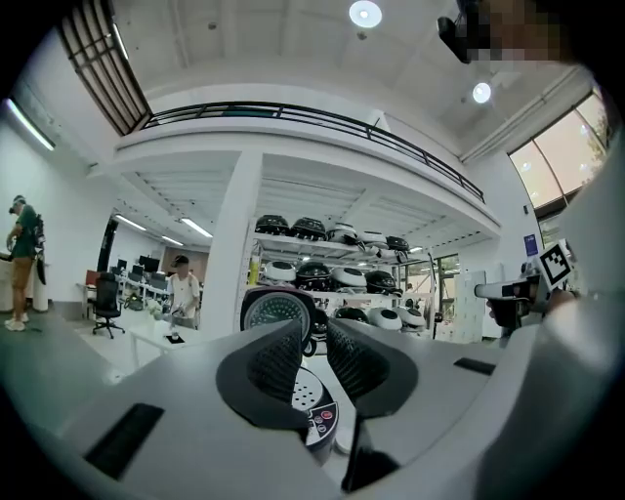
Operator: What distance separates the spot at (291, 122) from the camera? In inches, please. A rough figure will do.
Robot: 50 in
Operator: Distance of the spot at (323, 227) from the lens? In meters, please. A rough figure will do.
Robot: 1.36 m
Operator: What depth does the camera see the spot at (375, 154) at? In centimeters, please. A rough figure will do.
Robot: 145 cm
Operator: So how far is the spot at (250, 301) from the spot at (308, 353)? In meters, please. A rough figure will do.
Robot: 0.79 m
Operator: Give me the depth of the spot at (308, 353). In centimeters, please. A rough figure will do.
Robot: 96 cm
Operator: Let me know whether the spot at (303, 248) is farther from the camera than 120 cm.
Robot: yes
